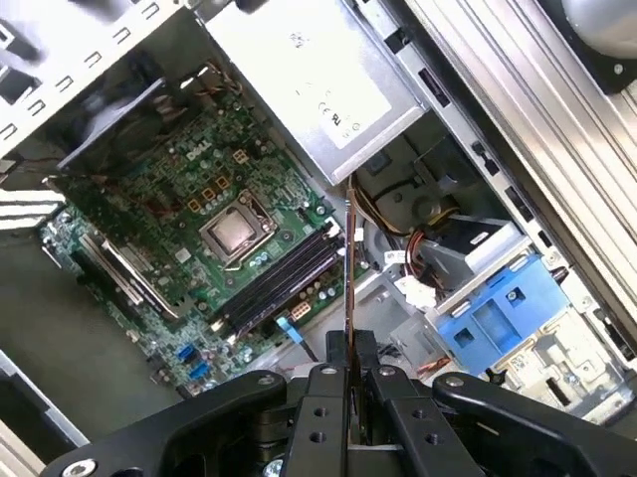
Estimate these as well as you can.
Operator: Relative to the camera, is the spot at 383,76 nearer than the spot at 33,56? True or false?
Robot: True.
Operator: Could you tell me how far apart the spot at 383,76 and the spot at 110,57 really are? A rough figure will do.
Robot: 16 centimetres.
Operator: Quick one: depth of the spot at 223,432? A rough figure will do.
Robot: 10 centimetres.
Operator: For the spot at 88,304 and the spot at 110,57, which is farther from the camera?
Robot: The spot at 88,304.
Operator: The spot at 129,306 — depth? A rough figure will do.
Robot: 40 centimetres.
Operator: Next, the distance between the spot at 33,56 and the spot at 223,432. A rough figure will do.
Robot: 44 centimetres.
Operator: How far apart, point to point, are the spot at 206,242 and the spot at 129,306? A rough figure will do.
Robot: 10 centimetres.
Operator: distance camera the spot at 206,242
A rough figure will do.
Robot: 40 centimetres.
